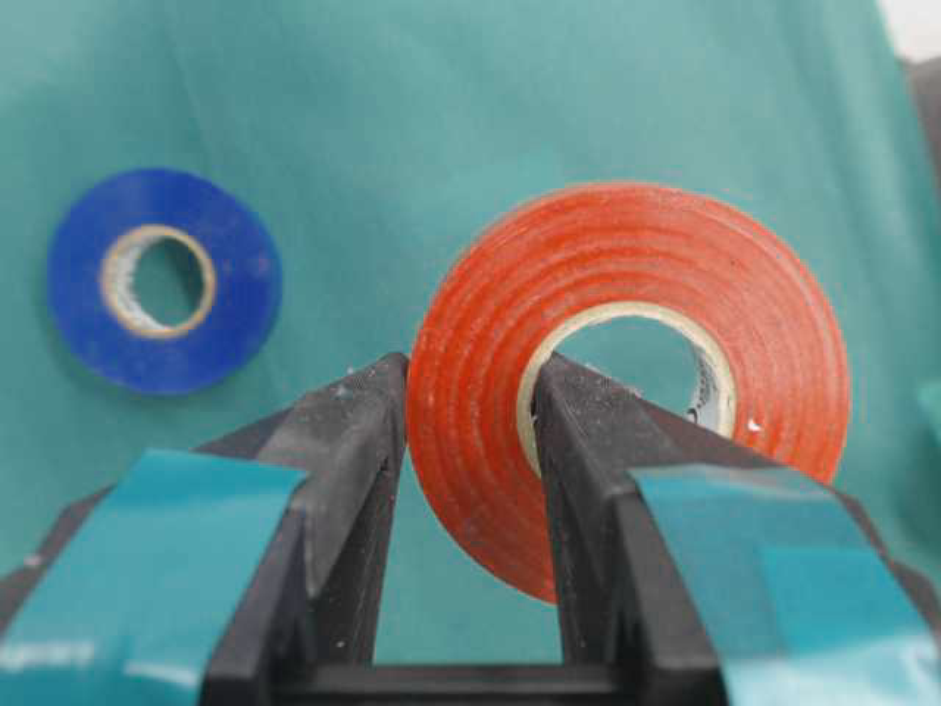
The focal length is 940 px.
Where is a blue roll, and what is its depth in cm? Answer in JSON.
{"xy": [138, 209], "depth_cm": 31.9}
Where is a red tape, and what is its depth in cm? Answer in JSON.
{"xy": [641, 246], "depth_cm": 14.4}
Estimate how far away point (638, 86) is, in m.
0.33
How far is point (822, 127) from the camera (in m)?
0.33
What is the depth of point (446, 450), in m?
0.15
